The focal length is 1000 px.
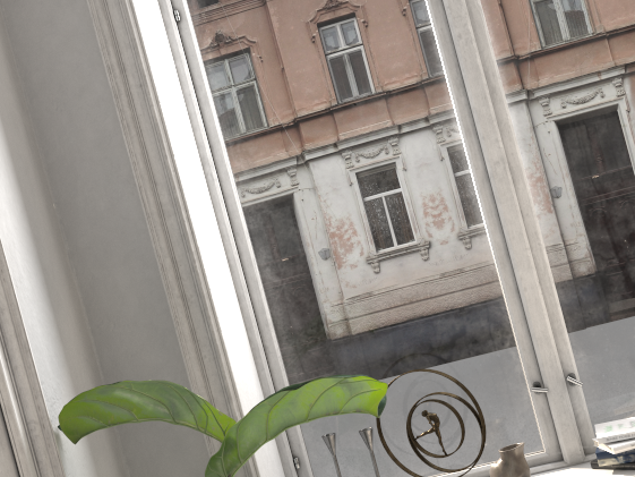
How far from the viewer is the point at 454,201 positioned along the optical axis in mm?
3210

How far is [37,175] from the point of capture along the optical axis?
2688 mm

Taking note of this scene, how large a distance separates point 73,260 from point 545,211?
4.79ft

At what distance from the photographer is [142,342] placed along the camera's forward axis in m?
2.75

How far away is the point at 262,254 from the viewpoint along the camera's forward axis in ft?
10.6

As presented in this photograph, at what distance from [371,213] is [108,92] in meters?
0.94

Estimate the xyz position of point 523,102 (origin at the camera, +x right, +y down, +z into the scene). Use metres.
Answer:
(0.64, -0.42, 3.20)

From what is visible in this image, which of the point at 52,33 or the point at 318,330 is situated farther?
the point at 318,330

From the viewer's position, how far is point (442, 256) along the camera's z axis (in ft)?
10.5

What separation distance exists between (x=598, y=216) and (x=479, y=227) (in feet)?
1.18

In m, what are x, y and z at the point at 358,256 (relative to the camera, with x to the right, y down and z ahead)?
(0.13, 0.06, 3.23)

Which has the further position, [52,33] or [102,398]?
[52,33]

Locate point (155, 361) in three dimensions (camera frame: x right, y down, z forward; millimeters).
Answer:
(-448, 342, 2746)

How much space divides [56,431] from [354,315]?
1199 mm

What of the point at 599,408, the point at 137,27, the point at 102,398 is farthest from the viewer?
the point at 599,408

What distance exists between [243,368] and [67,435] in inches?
32.4

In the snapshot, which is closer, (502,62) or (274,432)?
(274,432)

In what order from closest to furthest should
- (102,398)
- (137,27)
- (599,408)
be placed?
(102,398), (137,27), (599,408)

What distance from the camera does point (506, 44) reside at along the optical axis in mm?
3198

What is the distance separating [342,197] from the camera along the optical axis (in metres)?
3.23

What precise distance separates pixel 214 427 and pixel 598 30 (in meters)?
1.77

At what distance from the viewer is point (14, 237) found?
2370mm

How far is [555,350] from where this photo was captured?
10.3 ft
